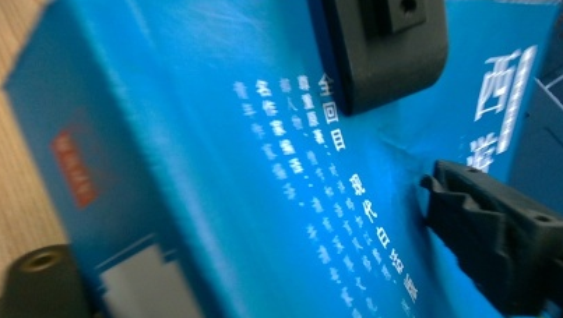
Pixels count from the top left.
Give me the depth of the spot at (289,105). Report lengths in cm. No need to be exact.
6
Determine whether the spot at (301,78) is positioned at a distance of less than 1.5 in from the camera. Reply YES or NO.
NO
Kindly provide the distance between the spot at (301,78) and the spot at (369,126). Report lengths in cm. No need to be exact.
3
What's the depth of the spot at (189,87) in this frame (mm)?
47
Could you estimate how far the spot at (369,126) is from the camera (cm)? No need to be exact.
8
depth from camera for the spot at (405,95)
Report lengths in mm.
77
